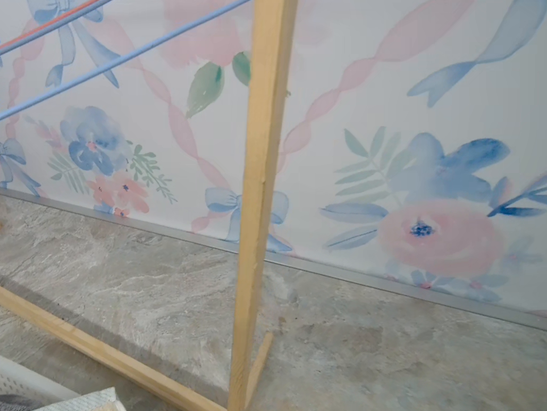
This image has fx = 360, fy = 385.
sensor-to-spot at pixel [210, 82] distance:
54.1 cm
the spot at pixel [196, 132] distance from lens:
58.7 cm
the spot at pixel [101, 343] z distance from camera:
43.5 cm
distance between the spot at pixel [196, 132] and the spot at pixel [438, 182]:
34.6 cm
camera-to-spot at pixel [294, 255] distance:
69.1 cm
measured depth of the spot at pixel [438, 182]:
57.8 cm
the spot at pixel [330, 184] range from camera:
60.5 cm
